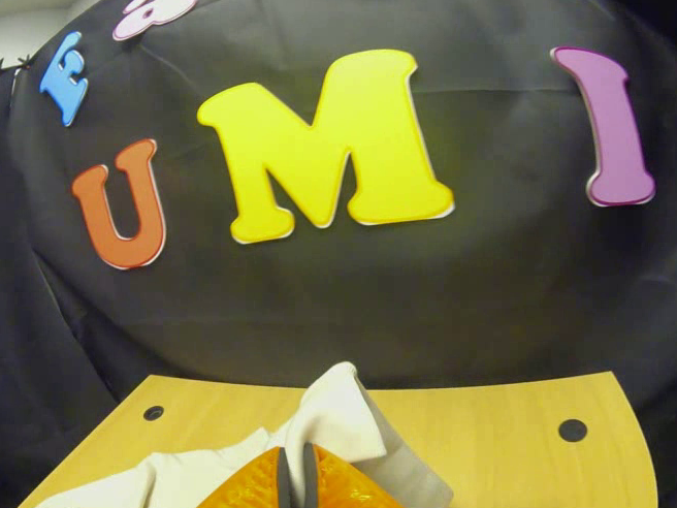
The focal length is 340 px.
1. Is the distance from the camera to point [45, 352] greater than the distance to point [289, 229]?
yes
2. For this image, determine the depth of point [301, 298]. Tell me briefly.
Point [301, 298] sits about 0.593m away.
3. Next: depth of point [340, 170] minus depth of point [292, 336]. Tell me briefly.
That's about -0.128m.
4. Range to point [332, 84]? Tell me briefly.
Looks like 0.455m.
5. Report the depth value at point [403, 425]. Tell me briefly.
Its depth is about 0.503m.
